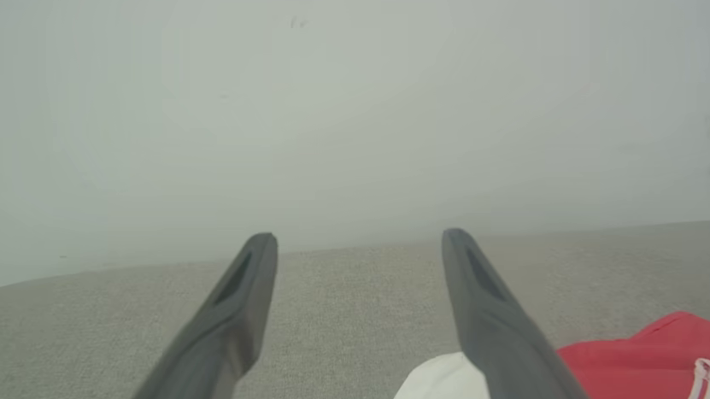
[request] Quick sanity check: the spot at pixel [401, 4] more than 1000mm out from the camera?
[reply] no
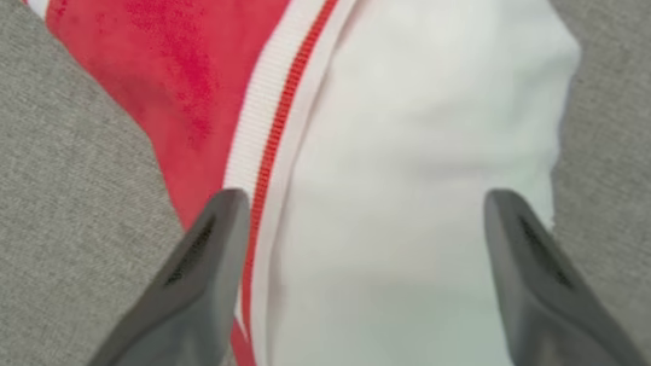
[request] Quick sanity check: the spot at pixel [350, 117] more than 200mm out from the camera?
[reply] no
